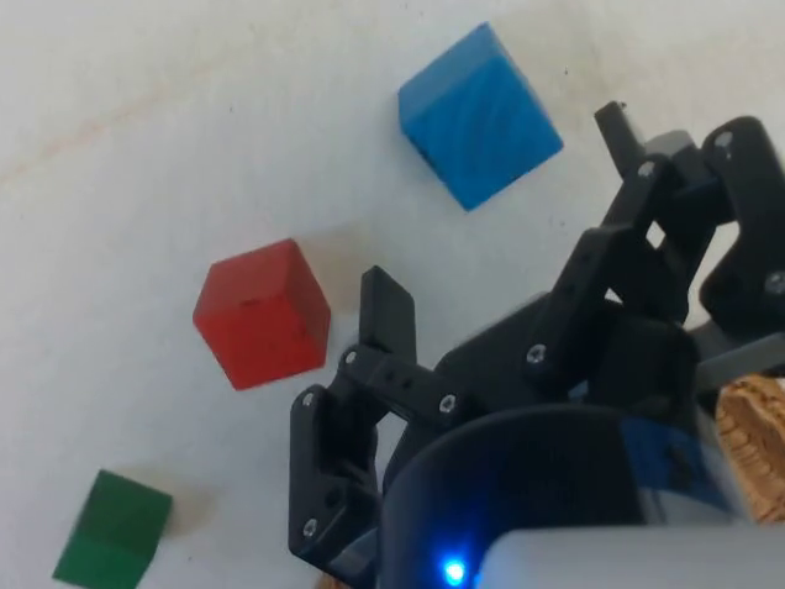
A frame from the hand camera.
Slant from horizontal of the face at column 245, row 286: 90 deg
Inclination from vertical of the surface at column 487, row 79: 84 deg
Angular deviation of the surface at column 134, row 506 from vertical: 1 deg
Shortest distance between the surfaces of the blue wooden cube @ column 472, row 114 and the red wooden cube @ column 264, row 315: 90 millimetres
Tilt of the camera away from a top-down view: 33 deg
